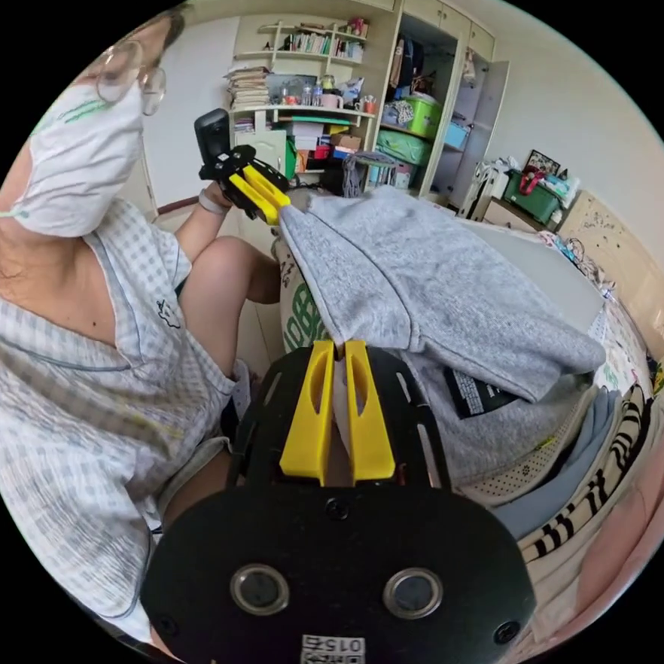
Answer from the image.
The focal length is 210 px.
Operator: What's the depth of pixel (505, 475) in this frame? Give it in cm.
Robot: That's 13.4 centimetres.
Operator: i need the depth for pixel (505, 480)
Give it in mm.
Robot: Estimated at 132 millimetres.
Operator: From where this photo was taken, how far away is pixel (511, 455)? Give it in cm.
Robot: Roughly 13.4 centimetres.
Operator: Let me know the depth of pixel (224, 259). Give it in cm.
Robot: I'd say 41.3 centimetres.
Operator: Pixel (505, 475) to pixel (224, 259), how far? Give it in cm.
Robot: The distance is about 56.9 centimetres.
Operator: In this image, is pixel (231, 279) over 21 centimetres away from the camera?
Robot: yes
